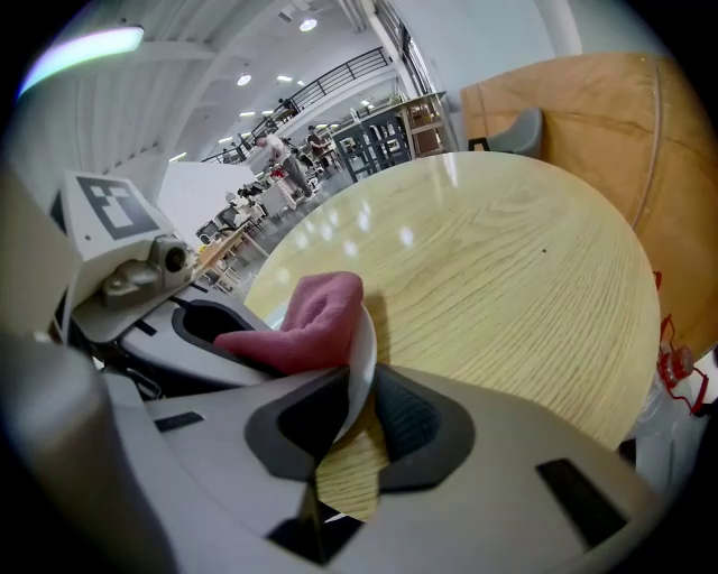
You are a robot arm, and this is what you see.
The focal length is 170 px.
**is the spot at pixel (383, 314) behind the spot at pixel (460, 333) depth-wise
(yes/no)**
yes

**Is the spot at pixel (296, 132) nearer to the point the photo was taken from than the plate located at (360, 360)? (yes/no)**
no

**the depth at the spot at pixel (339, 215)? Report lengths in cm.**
33.2 centimetres

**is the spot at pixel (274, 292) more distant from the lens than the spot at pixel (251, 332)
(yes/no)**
yes

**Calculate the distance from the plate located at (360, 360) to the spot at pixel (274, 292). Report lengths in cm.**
19.5 centimetres

